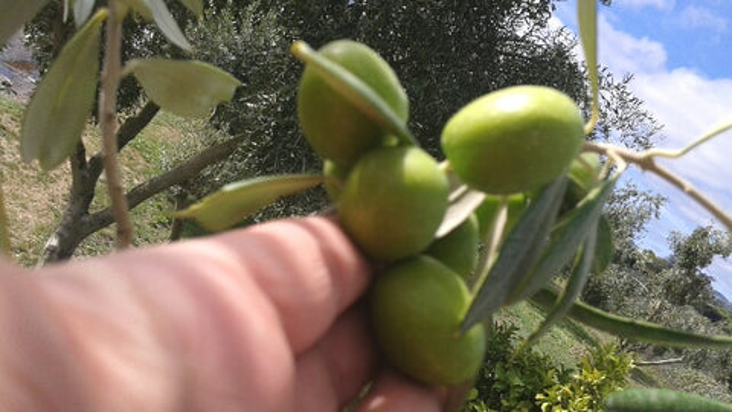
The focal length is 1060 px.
Query: How wide is the olive cluster at pixel (420, 196), so I know how far to open the claw?
Options: 0.021 metres | 0.042 metres | 0.085 metres
Result: 0.042 metres
Query: the narrow green leaf at pixel (63, 99) how wide
Options: 0.012 metres | 0.027 metres
Result: 0.012 metres
Query: Need the olive cluster at pixel (420, 196)'s length.
Options: 0.020 metres | 0.011 metres | 0.035 metres | 0.060 metres
Result: 0.060 metres
Query: What's the grasp width for the green olive at pixel (514, 139) (m)?
Result: 0.018 metres
Query: Which has more distance from the camera: the narrow green leaf at pixel (63, 99) or the green olive at pixel (514, 139)?
Options: the green olive | the narrow green leaf
Result: the narrow green leaf
